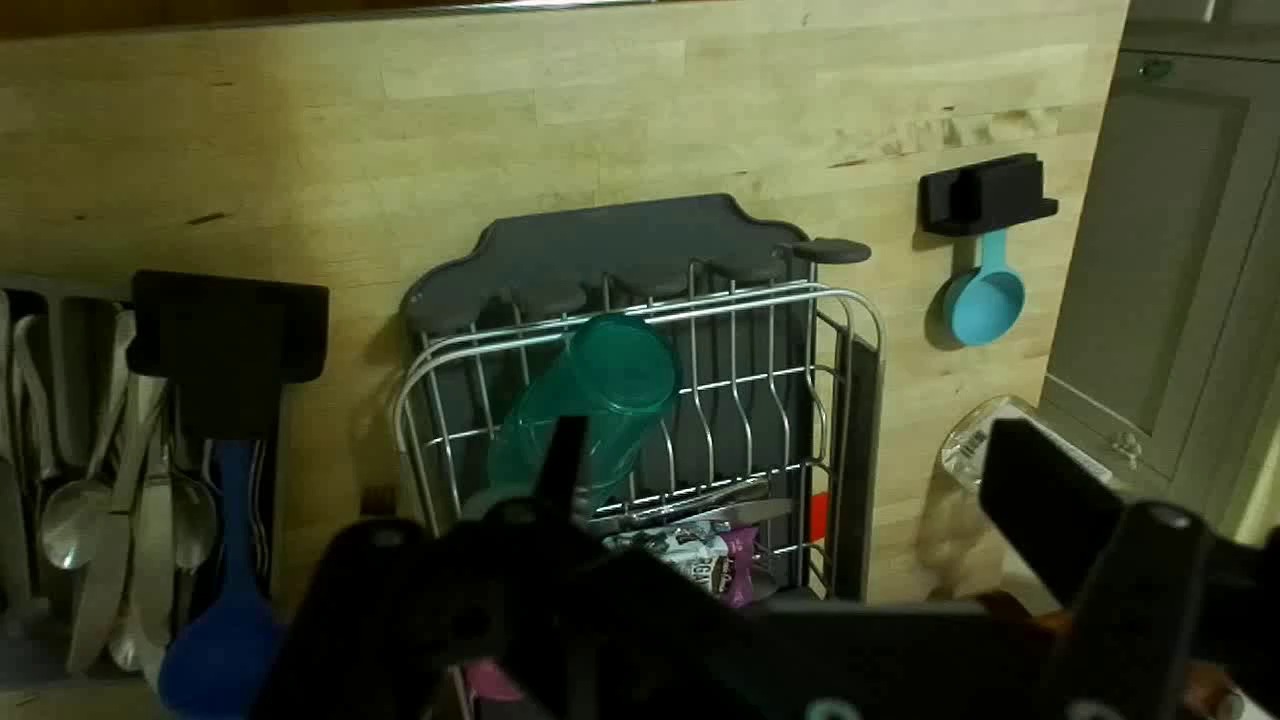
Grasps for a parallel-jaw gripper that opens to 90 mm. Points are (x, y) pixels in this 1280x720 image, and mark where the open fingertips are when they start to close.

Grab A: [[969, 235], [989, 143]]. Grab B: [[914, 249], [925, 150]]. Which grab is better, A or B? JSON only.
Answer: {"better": "A", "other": "slips"}

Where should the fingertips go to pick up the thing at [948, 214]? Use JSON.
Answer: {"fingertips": [[987, 239], [1001, 129]]}

